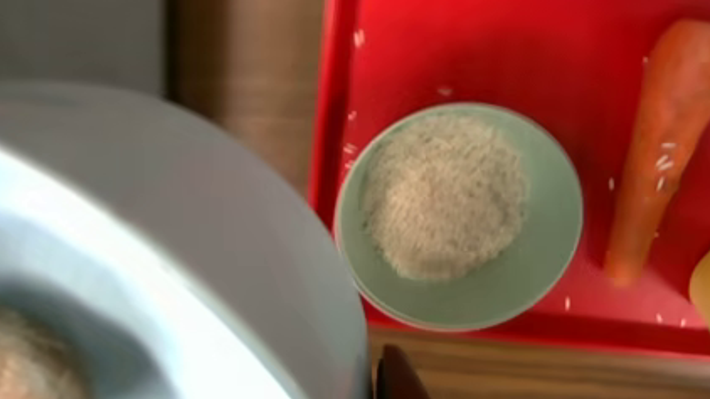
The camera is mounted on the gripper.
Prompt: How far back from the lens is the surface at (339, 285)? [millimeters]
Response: Approximately 86 millimeters.

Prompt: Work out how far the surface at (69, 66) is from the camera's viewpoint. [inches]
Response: Roughly 11.4 inches from the viewpoint.

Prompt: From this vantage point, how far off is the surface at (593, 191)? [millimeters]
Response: 303 millimeters, roughly.

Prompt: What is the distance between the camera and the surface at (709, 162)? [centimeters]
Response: It's about 29.4 centimeters away.

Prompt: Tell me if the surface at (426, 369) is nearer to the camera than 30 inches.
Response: yep

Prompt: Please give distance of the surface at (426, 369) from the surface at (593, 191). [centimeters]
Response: It's about 15.3 centimeters.

